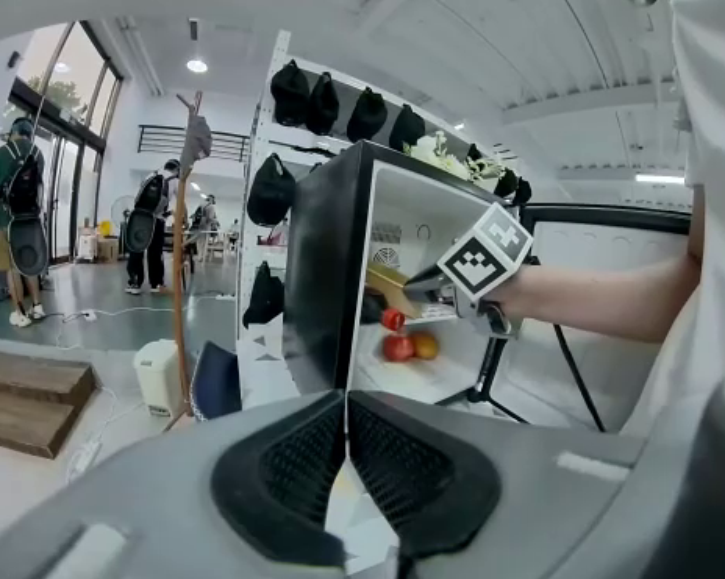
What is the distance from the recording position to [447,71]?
1.675m

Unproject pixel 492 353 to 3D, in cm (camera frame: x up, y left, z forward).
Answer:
(-14.9, -30.0, 50.4)

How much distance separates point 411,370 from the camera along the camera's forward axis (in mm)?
587

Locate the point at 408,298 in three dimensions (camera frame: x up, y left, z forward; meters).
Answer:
(-0.015, -0.075, 0.380)

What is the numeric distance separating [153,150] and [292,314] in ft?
20.804

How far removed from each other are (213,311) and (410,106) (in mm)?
2441

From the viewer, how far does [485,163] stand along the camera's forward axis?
0.394 metres

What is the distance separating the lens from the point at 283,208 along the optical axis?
79.0cm

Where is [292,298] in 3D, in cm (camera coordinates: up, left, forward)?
(-2.2, 15.9, 52.4)

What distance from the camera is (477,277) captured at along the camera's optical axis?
0.822 feet

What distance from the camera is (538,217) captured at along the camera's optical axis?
1.358 ft

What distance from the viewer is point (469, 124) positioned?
223.9 cm

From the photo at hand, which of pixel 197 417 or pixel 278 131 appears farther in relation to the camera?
pixel 278 131

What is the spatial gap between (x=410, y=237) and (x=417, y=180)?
0.285m

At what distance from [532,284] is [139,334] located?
2.424 metres

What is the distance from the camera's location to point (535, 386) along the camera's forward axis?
1.368 ft

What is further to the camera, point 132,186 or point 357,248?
point 132,186

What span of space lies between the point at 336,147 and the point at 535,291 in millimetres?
1089

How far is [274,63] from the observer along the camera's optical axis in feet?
2.181

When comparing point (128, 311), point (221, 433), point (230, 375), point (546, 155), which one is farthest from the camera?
point (546, 155)

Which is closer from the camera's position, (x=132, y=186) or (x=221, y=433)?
(x=221, y=433)

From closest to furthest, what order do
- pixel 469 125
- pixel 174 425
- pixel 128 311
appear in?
1. pixel 174 425
2. pixel 128 311
3. pixel 469 125

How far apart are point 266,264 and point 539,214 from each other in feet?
2.798
